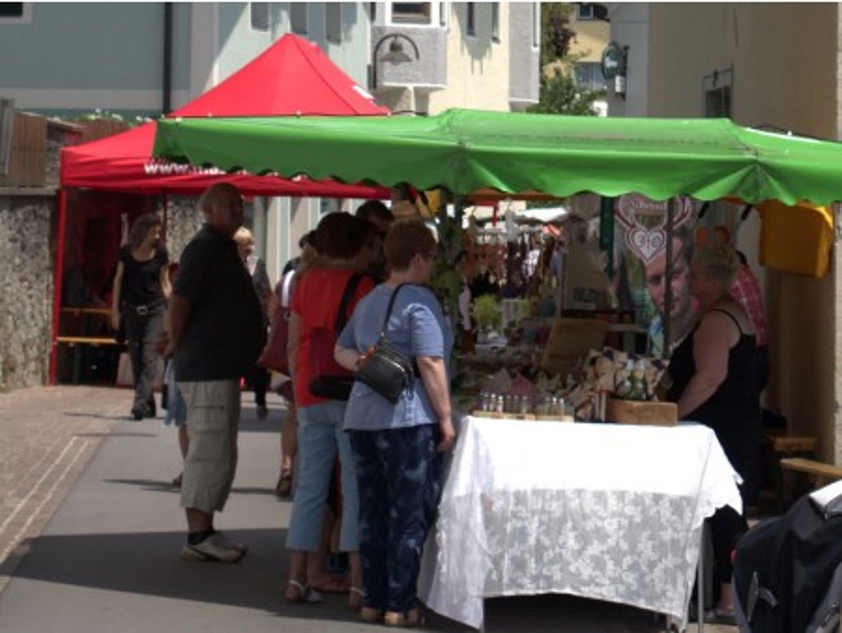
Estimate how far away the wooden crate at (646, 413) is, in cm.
1340.3
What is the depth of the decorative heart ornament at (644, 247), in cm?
2124.5
